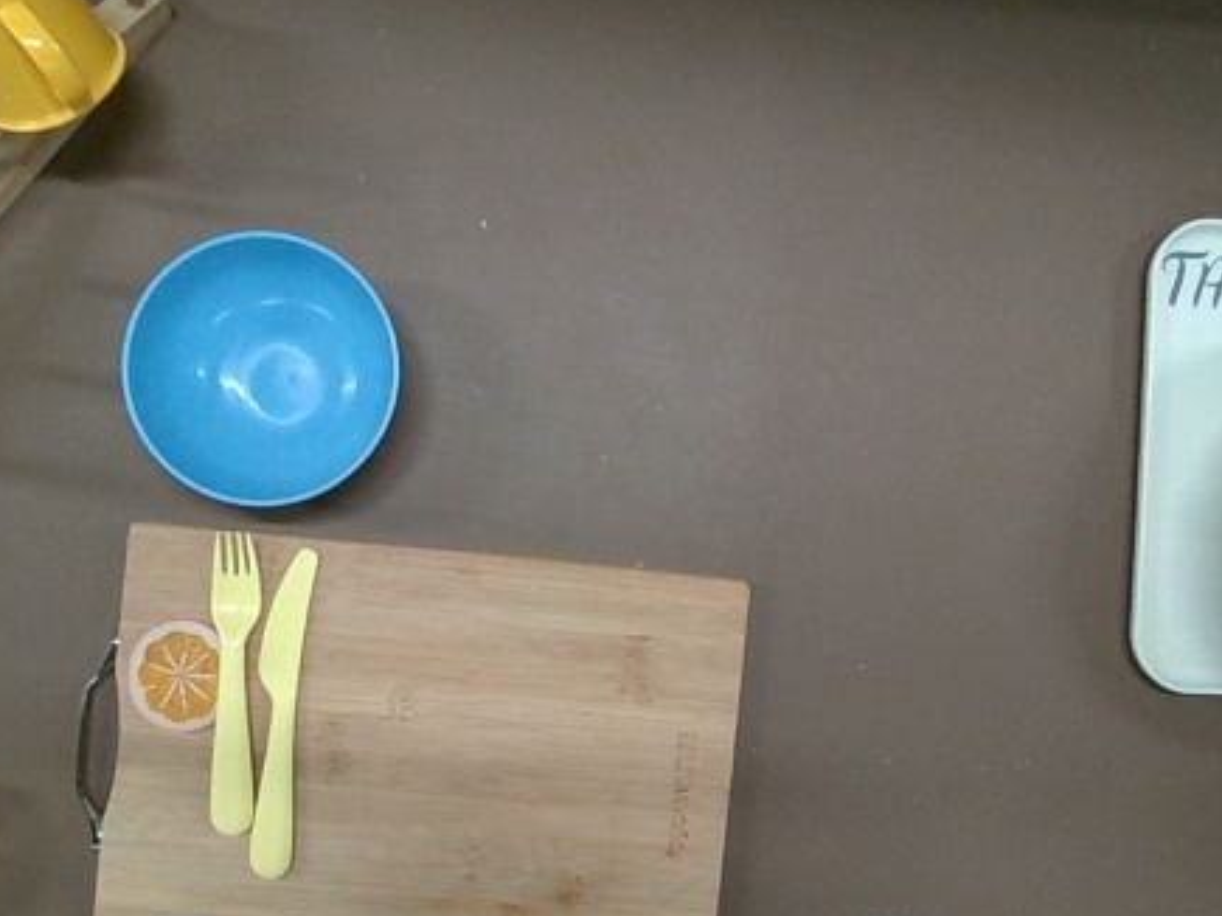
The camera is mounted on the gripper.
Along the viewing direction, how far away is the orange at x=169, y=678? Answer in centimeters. 56.8 cm
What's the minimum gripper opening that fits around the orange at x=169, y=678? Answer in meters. 0.048 m
